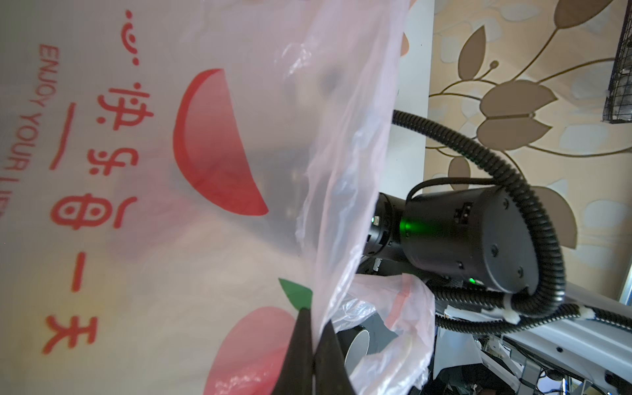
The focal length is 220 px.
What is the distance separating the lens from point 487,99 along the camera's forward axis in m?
0.571

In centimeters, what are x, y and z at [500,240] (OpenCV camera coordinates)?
(11.1, 2.2, 13.3)

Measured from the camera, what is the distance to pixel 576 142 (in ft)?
1.560

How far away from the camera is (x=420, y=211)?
170 millimetres

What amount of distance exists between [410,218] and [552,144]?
1.901 feet

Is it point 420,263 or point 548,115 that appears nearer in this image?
point 420,263

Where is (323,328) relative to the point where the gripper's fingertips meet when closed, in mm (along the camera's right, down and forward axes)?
(4, -8, -13)

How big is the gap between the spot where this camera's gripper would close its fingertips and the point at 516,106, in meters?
0.706

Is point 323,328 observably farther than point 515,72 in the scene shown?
No

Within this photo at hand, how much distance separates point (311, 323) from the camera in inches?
3.35

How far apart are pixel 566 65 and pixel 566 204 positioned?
10.95 inches

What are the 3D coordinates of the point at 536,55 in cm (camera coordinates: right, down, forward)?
(49.5, -30.4, 49.5)

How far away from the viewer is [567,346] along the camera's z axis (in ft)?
0.867

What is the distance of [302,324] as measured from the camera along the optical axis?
8.4cm

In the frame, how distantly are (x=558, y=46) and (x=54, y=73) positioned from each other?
0.789m

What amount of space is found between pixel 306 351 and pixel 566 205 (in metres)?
0.717

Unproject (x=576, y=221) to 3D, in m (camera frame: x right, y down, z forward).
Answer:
(0.584, 0.042, 0.495)

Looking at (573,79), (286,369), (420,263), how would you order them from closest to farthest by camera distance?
(286,369)
(420,263)
(573,79)

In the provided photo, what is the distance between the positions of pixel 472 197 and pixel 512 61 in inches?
24.04

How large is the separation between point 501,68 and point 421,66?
0.637ft

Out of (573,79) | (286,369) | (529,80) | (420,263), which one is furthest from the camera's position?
(529,80)

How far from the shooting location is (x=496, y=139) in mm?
571

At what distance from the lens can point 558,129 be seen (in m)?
0.490

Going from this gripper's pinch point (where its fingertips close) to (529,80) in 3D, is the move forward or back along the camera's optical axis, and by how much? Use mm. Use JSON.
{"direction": "forward", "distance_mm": 415}

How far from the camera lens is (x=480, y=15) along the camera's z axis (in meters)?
0.554

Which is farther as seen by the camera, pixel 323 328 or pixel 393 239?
pixel 393 239
